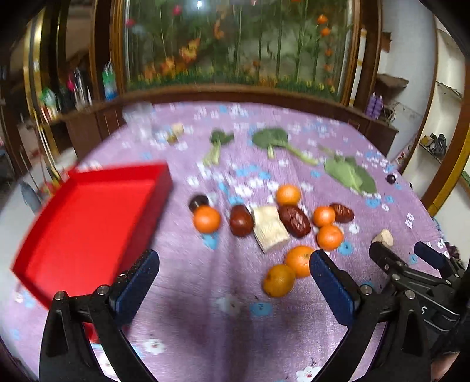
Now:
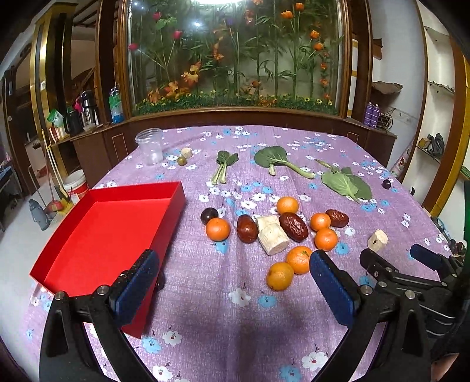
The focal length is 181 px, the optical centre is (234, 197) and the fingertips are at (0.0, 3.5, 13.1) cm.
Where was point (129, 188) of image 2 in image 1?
[113, 169]
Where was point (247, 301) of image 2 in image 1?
[238, 309]
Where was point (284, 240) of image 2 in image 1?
[284, 237]
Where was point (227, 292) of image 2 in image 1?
[215, 297]
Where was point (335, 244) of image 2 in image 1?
[339, 244]
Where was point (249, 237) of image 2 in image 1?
[243, 230]
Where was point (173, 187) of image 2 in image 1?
[158, 168]
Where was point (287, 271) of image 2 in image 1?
[287, 275]
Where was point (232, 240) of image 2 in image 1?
[223, 233]
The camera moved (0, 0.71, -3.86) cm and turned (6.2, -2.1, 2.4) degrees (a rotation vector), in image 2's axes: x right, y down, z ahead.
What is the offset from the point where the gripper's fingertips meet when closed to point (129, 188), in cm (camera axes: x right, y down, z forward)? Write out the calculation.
Match in image 1: (113, 169)
Lens distortion: too large to triangulate
Depth ≈ 29.6 cm
Right of the camera ≈ -19.4 cm
Down from the camera ≈ -1.7 cm
From the fingertips = (right, down, depth) - fingertips = (-19.4, -1.7, 29.6) - (0.0, 3.5, 13.1) = (-19.4, -5.2, 16.5) cm
Would closing now pinch that exact spot? no
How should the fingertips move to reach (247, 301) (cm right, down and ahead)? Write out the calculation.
Match in image 1: (238, 309)
Lens distortion: significant, but it mostly cancels in the depth
Corrected for the turn = (238, 309) rotated by (-6.2, 2.1, -2.4) degrees = (251, 338)
Shift in y = 338 - 301 = 37 px
Pixels from centre = 338 - 197 = 141 px
Depth = (focal length * move down - pixels from centre * move ahead) / shift = (181 * 0.71 - 141 * (-3.86)) / 37 = (128.51 - (-544.26)) / 37 = 672.77 / 37 = 18.2 cm
Right of the camera ≈ 1.5 cm
Down from the camera ≈ 11.9 cm
From the fingertips = (right, down, depth) - fingertips = (1.5, 11.9, 18.2) - (0.0, 3.5, 13.1) = (1.5, 8.4, 5.1) cm
Would closing now pinch that exact spot? no
